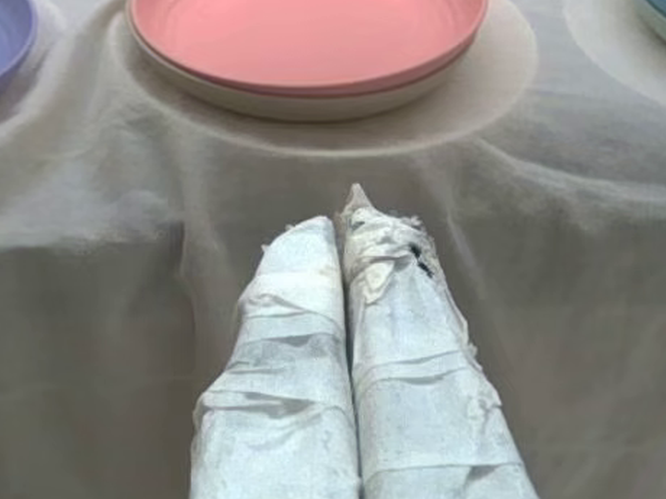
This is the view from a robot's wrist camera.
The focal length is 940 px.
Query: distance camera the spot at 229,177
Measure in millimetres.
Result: 462
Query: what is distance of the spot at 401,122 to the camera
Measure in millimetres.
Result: 483
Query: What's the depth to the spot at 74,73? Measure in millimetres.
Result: 514
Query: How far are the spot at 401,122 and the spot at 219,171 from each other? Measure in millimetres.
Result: 96
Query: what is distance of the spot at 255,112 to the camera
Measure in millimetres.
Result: 476
